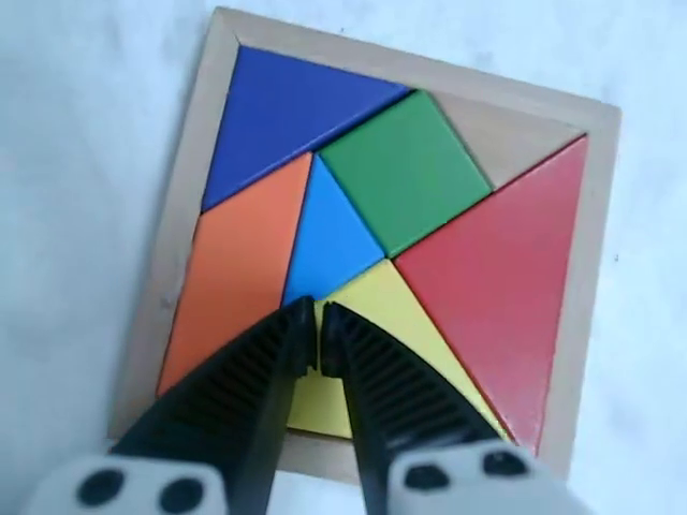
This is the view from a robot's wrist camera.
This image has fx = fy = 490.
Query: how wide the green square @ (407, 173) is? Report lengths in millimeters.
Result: 36 mm
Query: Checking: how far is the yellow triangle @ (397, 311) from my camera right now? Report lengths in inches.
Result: 5.4 in
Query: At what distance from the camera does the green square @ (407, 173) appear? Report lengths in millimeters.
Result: 139 mm
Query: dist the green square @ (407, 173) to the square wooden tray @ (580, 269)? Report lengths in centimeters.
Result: 5.7 cm
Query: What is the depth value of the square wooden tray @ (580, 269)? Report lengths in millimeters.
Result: 141 mm
